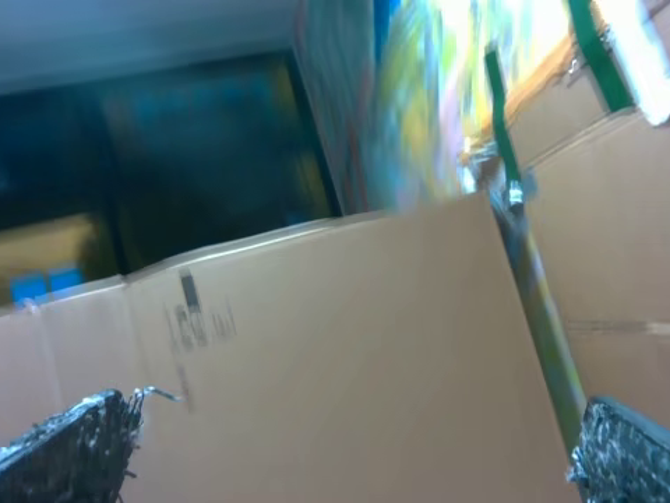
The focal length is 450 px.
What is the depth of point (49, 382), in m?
0.72
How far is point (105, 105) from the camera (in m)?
2.48
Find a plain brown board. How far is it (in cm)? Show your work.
Position in the image: (369, 391)
Edge pixels: (156, 430), (531, 346)
Size in the image = sqrt((531 - 156)^2 + (430 - 346)^2) = 384 px
Real size: about 66.2 cm
Depth = focal length * real size / size in the image = 450 * 66.2 / 384 = 77.6 cm
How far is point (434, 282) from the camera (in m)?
0.83
